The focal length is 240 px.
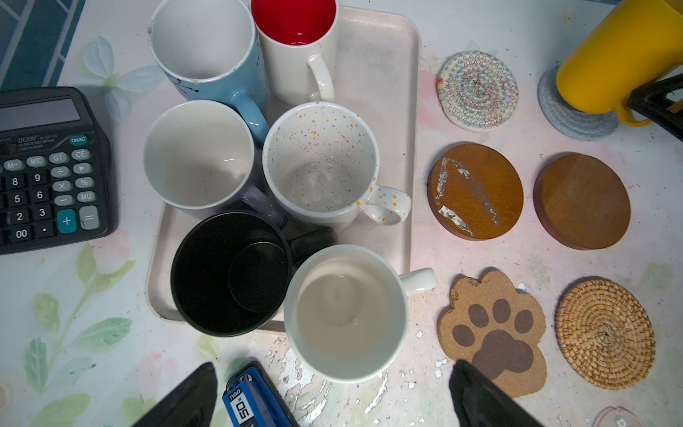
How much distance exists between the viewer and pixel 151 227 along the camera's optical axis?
0.265 meters

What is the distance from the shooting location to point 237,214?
0.578ft

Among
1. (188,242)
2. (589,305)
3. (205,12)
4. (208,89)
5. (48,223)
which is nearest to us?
(188,242)

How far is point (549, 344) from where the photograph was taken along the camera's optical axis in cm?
26.5

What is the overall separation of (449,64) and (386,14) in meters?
0.105

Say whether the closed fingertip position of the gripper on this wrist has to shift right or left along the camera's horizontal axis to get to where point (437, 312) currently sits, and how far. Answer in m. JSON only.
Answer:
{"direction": "right", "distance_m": 0.116}

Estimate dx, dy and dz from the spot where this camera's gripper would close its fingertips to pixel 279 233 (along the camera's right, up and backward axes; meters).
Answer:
(-0.038, 0.050, -0.078)

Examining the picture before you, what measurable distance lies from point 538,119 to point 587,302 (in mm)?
217

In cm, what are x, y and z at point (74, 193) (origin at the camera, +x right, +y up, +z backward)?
(-26.9, 3.9, -24.9)

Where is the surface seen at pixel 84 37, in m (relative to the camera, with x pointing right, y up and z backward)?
(-0.310, 0.229, -0.301)

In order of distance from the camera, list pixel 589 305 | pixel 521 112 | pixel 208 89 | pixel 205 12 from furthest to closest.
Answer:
pixel 521 112 → pixel 589 305 → pixel 205 12 → pixel 208 89

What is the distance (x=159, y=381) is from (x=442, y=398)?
288mm

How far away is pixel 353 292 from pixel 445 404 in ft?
0.472

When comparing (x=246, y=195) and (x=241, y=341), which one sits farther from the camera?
(x=241, y=341)

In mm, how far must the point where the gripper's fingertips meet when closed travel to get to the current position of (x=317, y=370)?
65

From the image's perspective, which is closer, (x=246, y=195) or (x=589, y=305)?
(x=246, y=195)

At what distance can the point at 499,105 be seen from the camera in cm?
30.7

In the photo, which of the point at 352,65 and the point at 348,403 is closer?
the point at 348,403

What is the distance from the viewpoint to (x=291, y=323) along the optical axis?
15.7 centimetres

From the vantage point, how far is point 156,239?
24.9 centimetres

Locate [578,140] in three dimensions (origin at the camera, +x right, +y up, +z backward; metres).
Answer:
(0.318, 0.112, -0.310)

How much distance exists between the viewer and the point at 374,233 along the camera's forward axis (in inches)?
10.81

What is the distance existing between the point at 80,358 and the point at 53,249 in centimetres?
11.3

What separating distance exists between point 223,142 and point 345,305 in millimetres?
201

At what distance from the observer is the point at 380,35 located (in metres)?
0.323

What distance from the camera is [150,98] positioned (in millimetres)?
292

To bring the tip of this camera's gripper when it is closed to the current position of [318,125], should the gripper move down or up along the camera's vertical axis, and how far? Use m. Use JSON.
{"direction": "up", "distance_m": 0.139}
